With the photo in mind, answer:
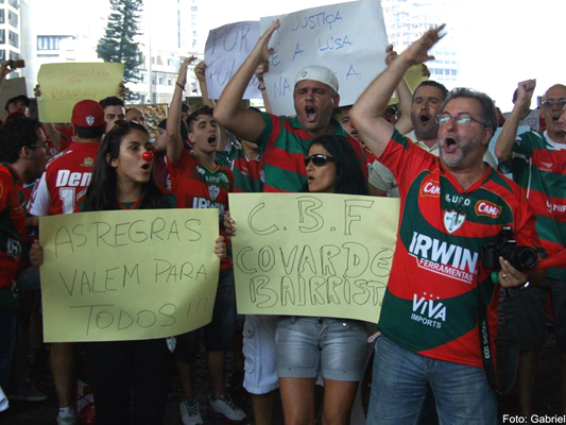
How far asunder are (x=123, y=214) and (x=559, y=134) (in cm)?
297

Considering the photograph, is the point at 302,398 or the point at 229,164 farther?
the point at 229,164

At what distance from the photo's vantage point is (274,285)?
12.8 feet

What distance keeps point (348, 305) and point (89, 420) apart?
88.5 inches

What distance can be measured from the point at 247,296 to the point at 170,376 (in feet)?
1.92

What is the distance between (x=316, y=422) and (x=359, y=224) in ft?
6.87

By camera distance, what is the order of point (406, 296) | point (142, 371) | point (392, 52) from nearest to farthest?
point (406, 296)
point (142, 371)
point (392, 52)

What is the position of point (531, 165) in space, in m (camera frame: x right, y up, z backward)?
(1.69, 0.32, -4.93)

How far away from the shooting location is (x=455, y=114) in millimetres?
3147

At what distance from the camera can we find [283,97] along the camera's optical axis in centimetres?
498

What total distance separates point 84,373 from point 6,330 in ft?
2.88

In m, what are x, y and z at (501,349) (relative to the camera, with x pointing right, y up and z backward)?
(2.22, -1.39, -7.37)

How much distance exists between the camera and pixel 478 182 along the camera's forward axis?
3127 mm

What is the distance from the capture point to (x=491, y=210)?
3.03m

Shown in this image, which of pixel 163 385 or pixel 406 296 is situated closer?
pixel 406 296

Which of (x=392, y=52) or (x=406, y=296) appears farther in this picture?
(x=392, y=52)

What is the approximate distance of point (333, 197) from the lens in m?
3.79

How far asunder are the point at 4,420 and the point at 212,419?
1503mm

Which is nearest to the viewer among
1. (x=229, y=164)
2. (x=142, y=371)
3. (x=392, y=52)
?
(x=142, y=371)

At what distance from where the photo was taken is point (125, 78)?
51.9 metres

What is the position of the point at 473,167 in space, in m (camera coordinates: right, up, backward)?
(0.83, 0.20, -3.16)

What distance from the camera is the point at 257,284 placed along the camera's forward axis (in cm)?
392

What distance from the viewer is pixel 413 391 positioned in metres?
3.14
